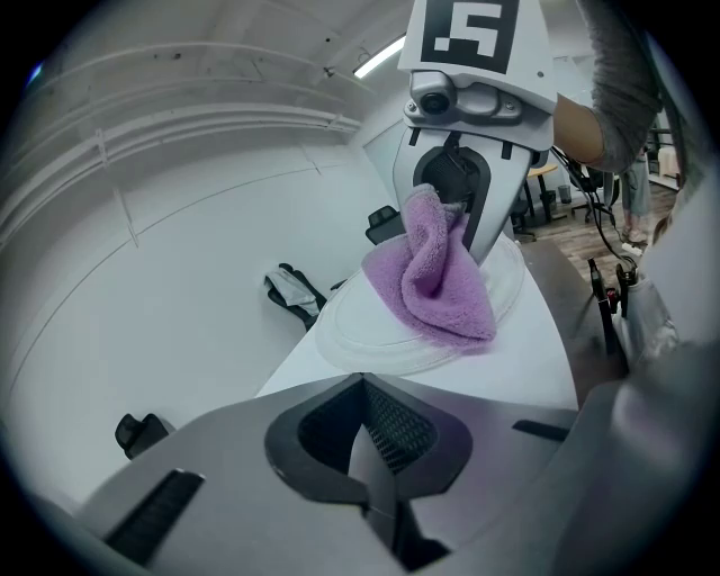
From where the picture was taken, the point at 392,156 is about 2.83 m away.
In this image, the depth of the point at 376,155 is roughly 2.94 m.
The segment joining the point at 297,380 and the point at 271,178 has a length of 2.42 m.
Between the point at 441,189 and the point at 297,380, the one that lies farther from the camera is the point at 297,380.
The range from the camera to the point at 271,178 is 1.76 m.
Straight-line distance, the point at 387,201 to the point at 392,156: 0.96 m.
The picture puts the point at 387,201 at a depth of 3.52 m.
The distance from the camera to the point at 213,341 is 1.16 m.
